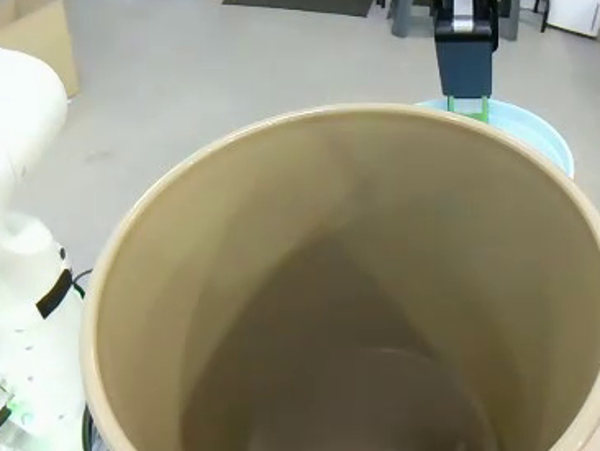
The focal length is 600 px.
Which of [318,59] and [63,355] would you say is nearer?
[63,355]

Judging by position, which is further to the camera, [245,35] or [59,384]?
[245,35]

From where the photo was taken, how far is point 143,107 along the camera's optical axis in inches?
102.34

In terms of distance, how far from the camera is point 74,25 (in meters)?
3.35

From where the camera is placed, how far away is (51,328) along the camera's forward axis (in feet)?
1.91

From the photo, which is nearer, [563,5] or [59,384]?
[59,384]

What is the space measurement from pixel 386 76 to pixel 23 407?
2.48 meters

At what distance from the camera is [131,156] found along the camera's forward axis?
232.6 cm

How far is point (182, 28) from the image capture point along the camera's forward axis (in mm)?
3234

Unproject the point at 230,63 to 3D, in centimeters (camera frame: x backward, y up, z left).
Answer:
(-290.2, 81.3, 35.8)

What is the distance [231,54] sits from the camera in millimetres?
2960

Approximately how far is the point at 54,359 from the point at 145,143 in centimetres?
188.4

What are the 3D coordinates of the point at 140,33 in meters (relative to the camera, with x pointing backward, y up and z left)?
(-3.220, 1.097, 0.929)

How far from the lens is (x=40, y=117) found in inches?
19.73

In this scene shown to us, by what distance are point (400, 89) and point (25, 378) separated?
237.6cm

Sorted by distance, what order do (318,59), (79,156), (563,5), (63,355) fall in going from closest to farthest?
(63,355) → (79,156) → (318,59) → (563,5)

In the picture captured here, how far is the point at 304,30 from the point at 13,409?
2.88m

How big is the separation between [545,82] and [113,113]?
2101 mm

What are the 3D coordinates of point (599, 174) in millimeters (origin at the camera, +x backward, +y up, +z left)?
(-2211, 221, -1215)

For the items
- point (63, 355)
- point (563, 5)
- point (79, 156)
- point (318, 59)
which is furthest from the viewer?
point (563, 5)

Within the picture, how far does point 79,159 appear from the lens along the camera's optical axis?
2329 millimetres

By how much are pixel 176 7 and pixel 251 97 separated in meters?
1.29

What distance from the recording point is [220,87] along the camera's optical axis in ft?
8.90
